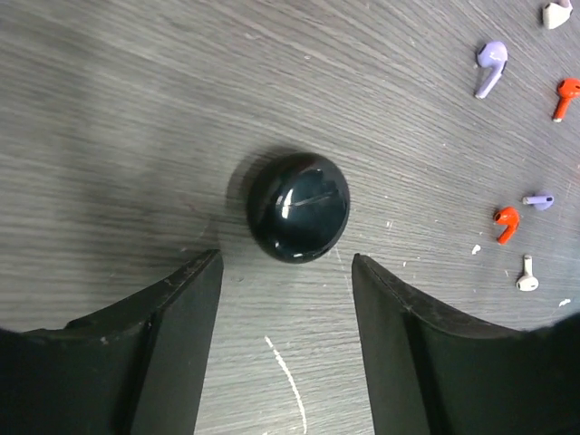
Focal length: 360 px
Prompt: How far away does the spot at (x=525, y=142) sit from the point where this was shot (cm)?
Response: 27.3

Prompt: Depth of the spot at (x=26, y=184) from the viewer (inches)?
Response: 4.3

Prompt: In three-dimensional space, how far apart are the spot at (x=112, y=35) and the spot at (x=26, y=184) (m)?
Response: 0.055

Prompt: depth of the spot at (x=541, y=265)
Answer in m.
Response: 0.345

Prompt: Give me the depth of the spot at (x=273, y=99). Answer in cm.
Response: 14.9

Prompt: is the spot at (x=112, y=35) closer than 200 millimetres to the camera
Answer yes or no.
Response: yes

